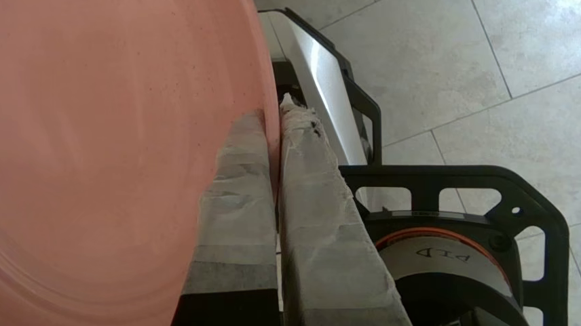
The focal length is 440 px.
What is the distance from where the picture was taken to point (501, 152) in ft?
3.494

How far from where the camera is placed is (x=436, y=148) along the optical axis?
1092 millimetres

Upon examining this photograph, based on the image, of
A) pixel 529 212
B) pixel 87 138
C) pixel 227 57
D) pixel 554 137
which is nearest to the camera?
pixel 227 57

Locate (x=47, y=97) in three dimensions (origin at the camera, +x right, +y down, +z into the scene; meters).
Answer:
(-0.104, -0.028, 0.175)

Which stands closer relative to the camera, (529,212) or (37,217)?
(37,217)

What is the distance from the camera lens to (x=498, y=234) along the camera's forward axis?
28.6 cm

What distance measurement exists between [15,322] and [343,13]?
99.6cm

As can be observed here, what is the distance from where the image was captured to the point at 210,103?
0.155 metres

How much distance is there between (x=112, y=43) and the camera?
6.35 inches

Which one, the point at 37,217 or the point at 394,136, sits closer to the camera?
the point at 37,217

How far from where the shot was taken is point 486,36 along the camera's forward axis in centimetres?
100.2

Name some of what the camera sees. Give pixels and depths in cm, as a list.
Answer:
- pink plate [39,122]: 17.7 cm

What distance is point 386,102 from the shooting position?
1.081 meters

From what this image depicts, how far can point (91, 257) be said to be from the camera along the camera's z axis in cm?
18.3

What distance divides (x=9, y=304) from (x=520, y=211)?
0.913 feet

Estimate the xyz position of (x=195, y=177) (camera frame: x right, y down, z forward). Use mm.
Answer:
(-37, 6, 165)

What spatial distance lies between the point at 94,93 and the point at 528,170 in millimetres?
1083

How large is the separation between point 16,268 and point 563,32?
3.590 feet
